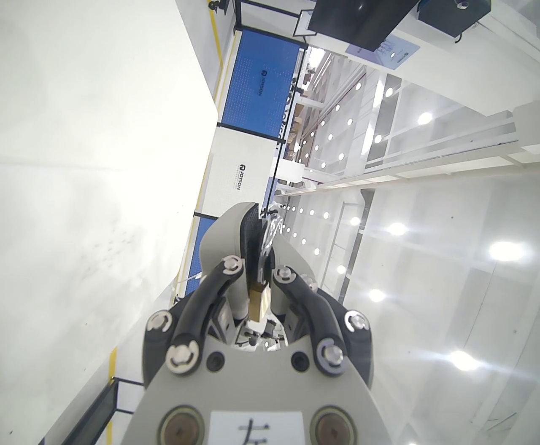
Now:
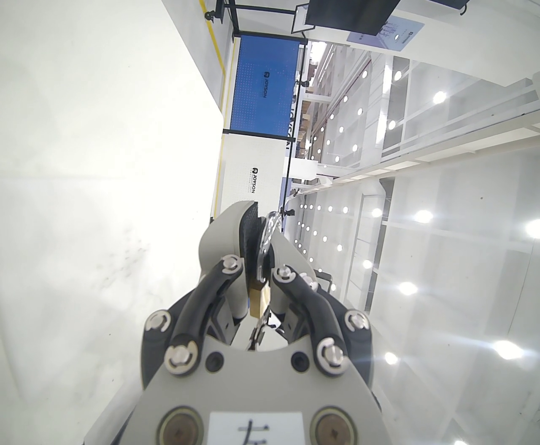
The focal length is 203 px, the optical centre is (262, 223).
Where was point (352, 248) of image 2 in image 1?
[328, 253]
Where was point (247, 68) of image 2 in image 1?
[246, 63]
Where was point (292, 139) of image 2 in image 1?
[283, 141]
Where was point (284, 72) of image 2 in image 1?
[282, 73]
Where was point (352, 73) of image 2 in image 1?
[347, 84]
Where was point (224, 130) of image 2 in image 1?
[217, 124]
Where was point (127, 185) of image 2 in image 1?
[118, 176]
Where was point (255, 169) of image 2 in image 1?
[242, 166]
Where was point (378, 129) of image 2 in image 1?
[364, 141]
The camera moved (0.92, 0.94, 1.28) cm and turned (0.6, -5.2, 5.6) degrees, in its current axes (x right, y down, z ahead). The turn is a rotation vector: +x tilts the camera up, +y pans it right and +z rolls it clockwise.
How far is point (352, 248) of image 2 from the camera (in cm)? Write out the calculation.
Same point in image 1: (328, 253)
Lens distortion: small
Corrected for the turn = (328, 253) rotated by (-0.6, 5.2, -5.6) degrees = (352, 249)
Shift in y = 249 - 248 = 1 px, too small to triangulate
Estimated depth ≈ 817.6 cm
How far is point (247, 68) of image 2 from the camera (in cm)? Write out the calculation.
Same point in image 1: (246, 63)
Lens distortion: small
Corrected for the turn = (246, 63) rotated by (-0.6, 5.2, -5.6) degrees = (249, 69)
Shift in x = 249 - 247 = 2 px, too small to triangulate
Estimated depth ≈ 293.2 cm
